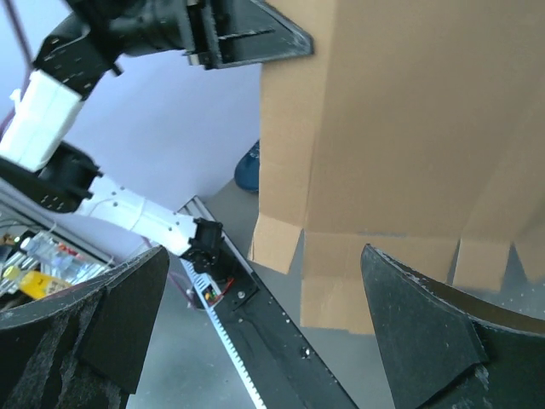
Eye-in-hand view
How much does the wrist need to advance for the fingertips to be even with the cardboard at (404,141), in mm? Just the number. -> 151
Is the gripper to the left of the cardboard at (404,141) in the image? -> yes
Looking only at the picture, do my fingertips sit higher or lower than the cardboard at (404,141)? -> lower
